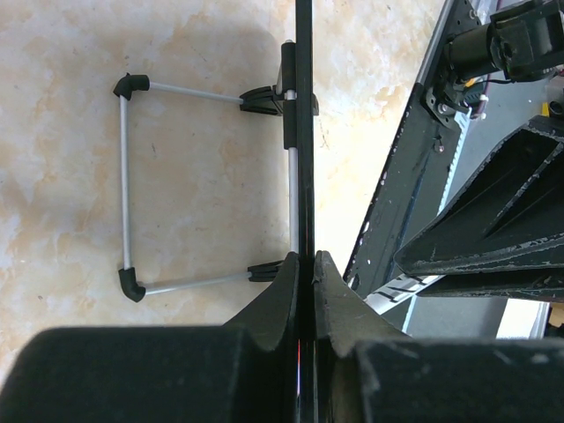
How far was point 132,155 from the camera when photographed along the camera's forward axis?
27.8 centimetres

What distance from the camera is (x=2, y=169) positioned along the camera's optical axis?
23.6 cm

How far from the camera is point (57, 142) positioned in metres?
0.25

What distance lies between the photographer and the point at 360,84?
417 mm

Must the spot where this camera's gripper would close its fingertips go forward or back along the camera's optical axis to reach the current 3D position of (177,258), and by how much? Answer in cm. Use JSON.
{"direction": "forward", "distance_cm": 14.9}

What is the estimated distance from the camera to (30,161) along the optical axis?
244 mm

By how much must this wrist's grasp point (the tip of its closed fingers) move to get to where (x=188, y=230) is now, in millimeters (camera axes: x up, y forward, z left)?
(5, 154, 83)

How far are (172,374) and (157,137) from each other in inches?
10.91

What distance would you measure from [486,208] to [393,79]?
1.116 ft

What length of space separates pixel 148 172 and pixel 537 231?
0.25 metres

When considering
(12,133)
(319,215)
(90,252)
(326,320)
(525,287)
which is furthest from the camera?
(319,215)

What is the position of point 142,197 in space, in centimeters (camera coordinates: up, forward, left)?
(1.0, 28.2, 10.0)

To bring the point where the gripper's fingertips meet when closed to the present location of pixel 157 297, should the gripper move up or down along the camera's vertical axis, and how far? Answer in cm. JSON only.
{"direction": "down", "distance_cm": 4.5}

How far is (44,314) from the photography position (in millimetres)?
249

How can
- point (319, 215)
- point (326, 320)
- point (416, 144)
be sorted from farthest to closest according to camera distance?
1. point (416, 144)
2. point (319, 215)
3. point (326, 320)

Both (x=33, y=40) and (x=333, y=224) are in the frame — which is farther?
(x=333, y=224)

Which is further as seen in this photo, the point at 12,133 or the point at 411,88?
the point at 411,88

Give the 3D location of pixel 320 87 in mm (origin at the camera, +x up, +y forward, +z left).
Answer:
(125, 382, -39)

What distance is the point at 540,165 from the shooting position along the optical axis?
14.8cm

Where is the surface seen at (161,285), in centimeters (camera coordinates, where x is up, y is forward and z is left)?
(-5.6, 29.1, 8.9)

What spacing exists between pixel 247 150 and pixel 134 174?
96mm

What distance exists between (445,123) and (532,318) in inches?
17.95

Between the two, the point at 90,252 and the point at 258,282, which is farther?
the point at 258,282

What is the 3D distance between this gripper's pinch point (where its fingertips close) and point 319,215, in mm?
237

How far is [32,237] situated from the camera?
0.803ft

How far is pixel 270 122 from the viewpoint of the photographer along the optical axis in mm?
346

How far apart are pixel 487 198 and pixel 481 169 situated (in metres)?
0.01
